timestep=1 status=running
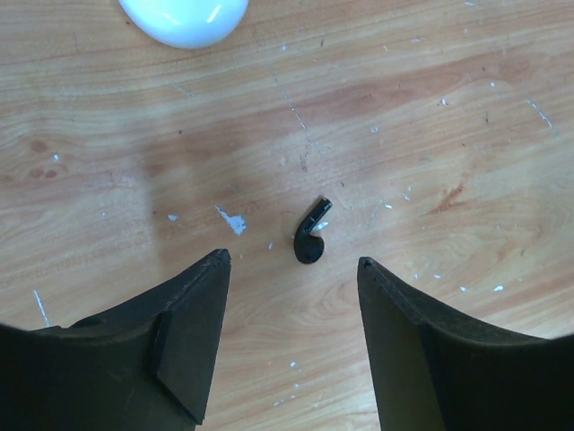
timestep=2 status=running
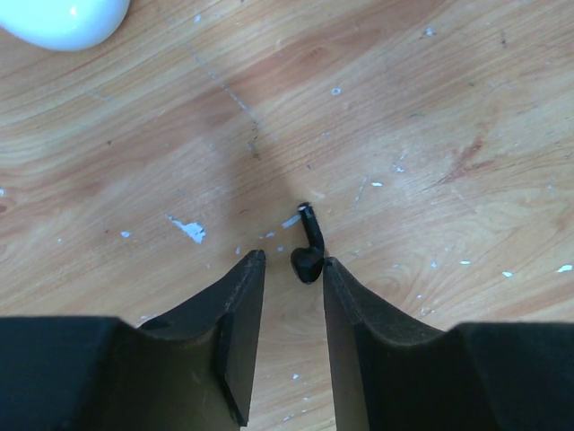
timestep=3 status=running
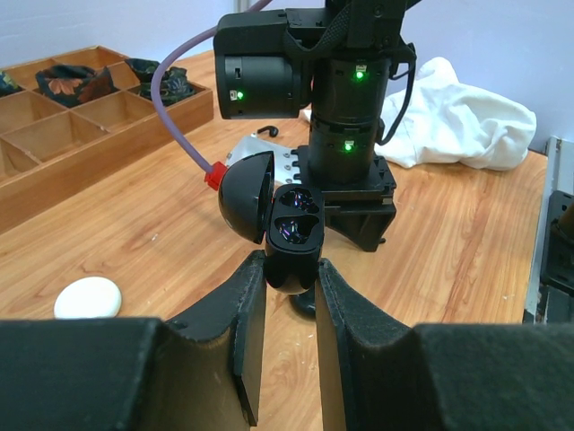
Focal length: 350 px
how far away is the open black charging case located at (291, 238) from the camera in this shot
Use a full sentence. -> The estimated depth of the open black charging case located at (291, 238) from the camera is 12.0 cm.
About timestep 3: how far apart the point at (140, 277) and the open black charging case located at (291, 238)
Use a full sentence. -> The direct distance between the point at (140, 277) and the open black charging case located at (291, 238) works out to 25.7 cm.
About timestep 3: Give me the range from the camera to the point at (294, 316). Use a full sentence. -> The distance from the camera to the point at (294, 316) is 31.4 cm.
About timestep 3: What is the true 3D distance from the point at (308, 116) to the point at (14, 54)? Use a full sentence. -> The segment joining the point at (308, 116) and the point at (14, 54) has a length of 45.2 cm.
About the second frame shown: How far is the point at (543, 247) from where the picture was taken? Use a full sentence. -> Along the camera's viewing axis, the point at (543, 247) is 15.3 cm out.
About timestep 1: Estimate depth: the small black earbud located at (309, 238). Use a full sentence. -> By my estimate, the small black earbud located at (309, 238) is 17.3 cm from the camera.
